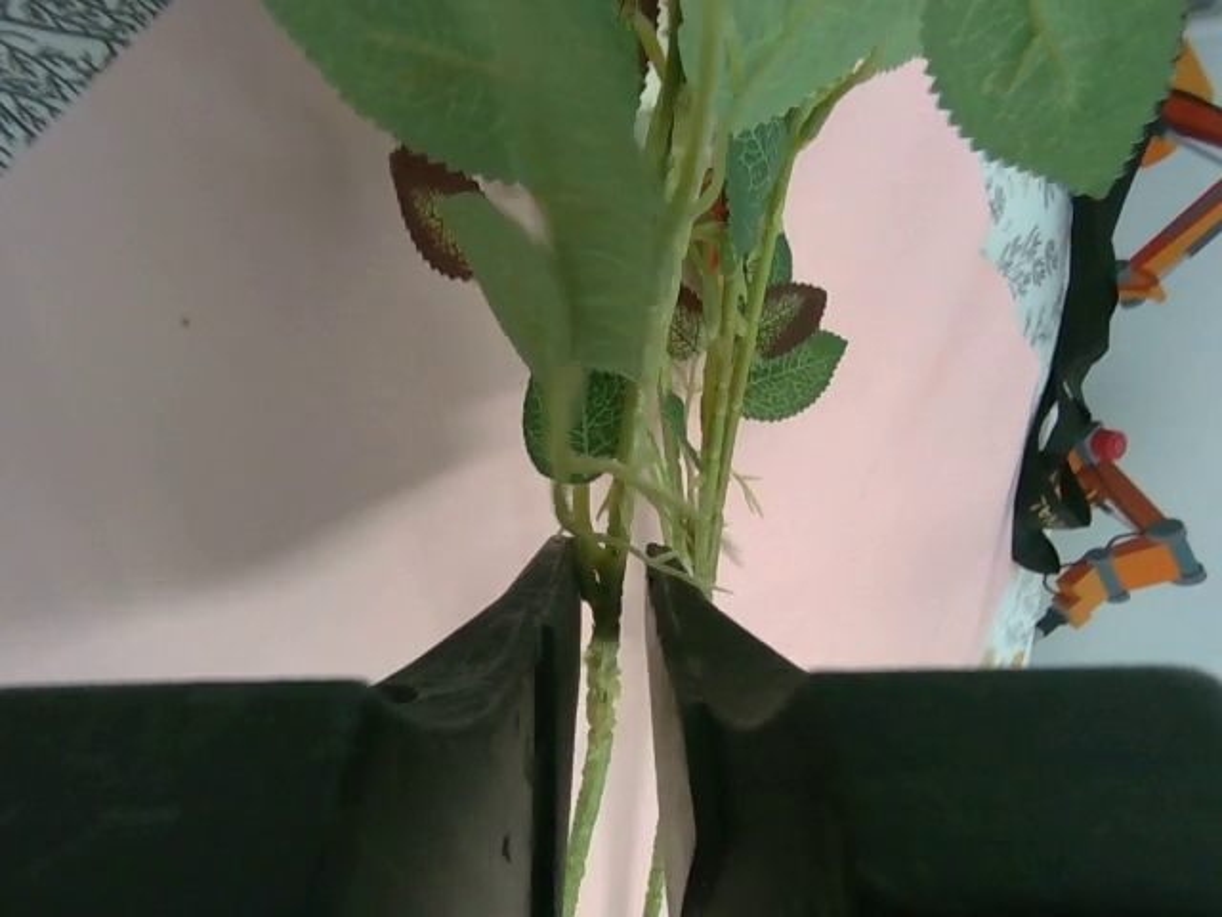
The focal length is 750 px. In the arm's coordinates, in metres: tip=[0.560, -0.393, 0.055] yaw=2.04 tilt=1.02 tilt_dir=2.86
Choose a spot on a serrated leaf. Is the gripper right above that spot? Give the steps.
Serrated leaf: at (787, 383)
Spot straight below the gripper: (506, 523)
Gap right in the image ≈ 0.075 m
Gap up in the image ≈ 0.028 m
Image right, in the arm's axes = (cos(yaw), sin(yaw)) = (cos(2.04), sin(2.04)) = (-0.452, 0.892)
Image up, in the arm's axes = (-sin(yaw), cos(yaw)) = (-0.892, -0.452)
Move = gap right * image right + gap up * image up = 0.075 * (-0.452, 0.892) + 0.028 * (-0.892, -0.452) = (-0.059, 0.054) m
New position = tip + move = (0.560, -0.393) + (-0.059, 0.054) = (0.501, -0.339) m
Distance to move = sqrt((-0.059)^2 + 0.054^2) = 0.080 m
Lined up (within 0.02 m)? 0.080 >= 0.02, so no
